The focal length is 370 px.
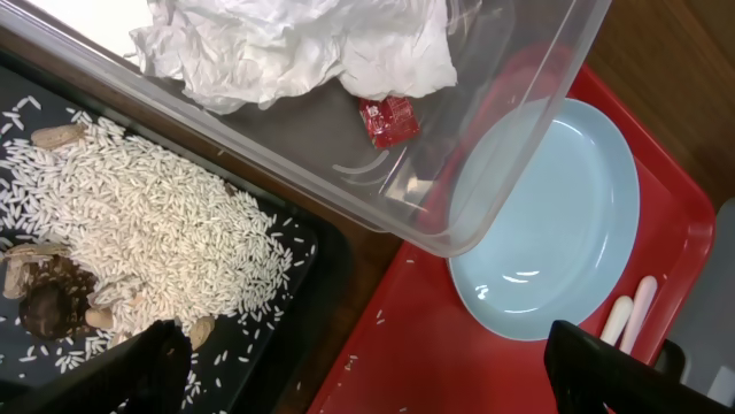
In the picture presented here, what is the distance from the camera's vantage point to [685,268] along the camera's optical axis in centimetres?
36.3

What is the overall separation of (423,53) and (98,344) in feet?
0.813

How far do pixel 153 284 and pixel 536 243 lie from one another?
273mm

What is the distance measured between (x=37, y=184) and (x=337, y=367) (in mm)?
203

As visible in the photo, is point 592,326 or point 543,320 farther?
point 592,326

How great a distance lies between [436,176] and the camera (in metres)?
0.255

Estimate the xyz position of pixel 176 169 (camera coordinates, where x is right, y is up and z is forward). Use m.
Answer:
(-0.107, 0.021, 0.207)

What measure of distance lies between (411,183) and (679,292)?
1.017 feet

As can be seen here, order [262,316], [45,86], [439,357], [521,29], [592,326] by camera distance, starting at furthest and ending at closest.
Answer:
[592,326] > [439,357] > [521,29] > [262,316] > [45,86]

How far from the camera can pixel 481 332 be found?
0.297 meters

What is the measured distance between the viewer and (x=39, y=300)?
176mm

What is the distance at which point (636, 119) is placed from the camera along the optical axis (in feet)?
1.008

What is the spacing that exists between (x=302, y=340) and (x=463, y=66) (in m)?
0.215

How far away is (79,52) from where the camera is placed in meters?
0.184

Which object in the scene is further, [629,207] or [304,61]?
[629,207]

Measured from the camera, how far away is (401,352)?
0.274 metres

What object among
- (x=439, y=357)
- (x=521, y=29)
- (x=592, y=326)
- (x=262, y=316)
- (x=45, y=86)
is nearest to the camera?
(x=45, y=86)

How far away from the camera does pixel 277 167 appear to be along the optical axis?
0.708 ft

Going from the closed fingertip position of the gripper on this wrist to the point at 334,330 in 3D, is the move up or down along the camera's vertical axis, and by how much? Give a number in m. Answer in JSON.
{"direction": "down", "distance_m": 0.050}

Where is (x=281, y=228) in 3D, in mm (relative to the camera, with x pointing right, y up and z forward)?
(-54, -13, 233)

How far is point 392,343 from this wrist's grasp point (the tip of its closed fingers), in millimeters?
187

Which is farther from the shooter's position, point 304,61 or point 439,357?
point 439,357

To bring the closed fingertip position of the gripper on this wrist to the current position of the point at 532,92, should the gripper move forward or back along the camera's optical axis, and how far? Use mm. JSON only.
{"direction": "forward", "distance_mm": 72}

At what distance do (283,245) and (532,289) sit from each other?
205 mm

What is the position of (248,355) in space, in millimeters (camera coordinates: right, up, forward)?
(-76, -94, 236)

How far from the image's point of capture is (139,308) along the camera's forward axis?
0.675 feet

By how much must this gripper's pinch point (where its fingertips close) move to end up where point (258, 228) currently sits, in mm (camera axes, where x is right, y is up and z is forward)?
(-66, 21, 132)
